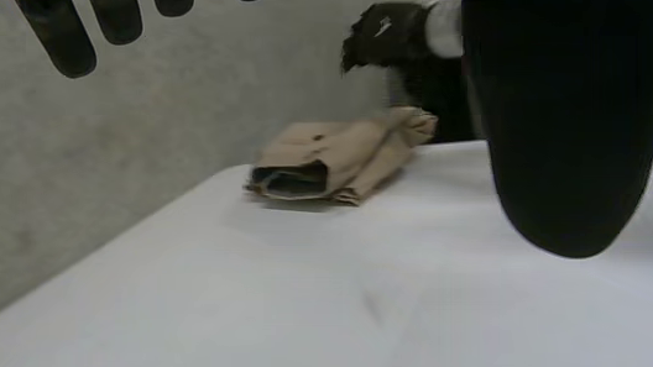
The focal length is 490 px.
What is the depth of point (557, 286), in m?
0.370
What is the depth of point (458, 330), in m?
0.356
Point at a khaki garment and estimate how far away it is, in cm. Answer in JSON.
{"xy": [317, 161], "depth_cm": 62.4}
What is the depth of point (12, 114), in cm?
68.1
